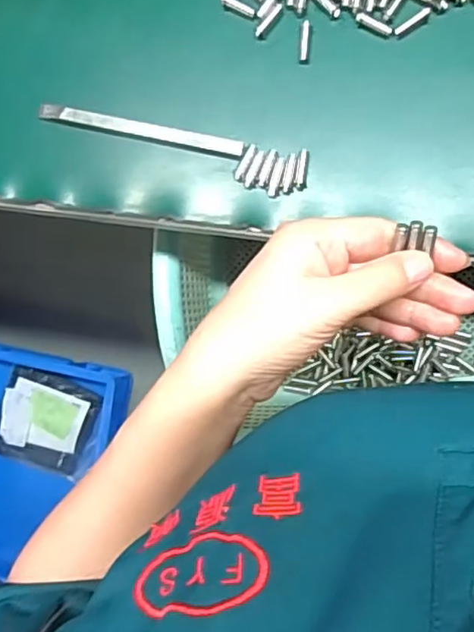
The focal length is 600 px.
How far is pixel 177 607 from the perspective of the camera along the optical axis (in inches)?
7.60

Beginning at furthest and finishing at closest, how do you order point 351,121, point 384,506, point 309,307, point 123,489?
point 351,121 > point 123,489 > point 309,307 > point 384,506

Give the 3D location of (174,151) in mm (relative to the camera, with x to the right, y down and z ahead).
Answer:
(-34, -92, 349)

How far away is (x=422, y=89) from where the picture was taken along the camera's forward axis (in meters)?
0.333

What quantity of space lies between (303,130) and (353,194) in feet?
0.150

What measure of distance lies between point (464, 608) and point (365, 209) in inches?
8.62

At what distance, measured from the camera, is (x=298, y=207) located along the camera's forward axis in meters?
0.345

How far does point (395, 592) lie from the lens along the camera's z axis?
18.4cm

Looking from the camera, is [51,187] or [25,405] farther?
[25,405]

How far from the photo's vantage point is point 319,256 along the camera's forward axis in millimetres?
271

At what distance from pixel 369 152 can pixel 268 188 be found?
0.060 metres

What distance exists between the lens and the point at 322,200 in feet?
1.124

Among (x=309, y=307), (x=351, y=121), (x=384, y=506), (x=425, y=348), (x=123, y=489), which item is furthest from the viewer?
(x=425, y=348)

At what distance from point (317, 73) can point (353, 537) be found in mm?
254

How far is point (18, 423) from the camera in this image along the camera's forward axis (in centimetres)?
112.7

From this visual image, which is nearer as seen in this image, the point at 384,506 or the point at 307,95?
the point at 384,506

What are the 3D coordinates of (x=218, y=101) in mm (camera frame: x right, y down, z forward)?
(-10, -122, 354)

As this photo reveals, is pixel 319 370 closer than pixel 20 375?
Yes

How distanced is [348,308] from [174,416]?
0.095 meters

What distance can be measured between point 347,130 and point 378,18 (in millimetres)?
62

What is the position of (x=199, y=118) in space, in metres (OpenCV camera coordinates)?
(-0.021, -0.113, 0.356)

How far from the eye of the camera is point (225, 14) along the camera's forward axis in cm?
35.1

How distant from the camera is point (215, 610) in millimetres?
191
